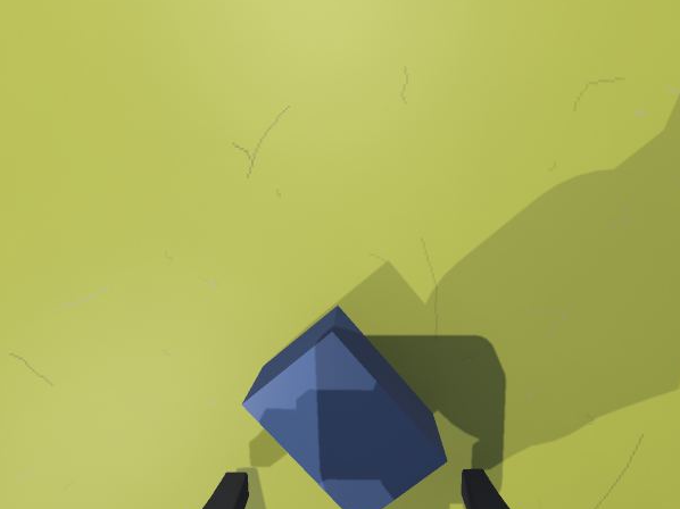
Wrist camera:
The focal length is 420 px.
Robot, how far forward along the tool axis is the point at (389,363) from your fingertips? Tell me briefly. Estimated 8 millimetres.
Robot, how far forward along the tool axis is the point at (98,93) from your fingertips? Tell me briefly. Estimated 10 millimetres.
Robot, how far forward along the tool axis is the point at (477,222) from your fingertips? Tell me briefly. Estimated 8 millimetres.
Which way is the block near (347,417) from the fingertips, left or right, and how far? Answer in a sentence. It comes to 2 millimetres left.
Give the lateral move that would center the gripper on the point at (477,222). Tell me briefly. 37 millimetres right, approximately.
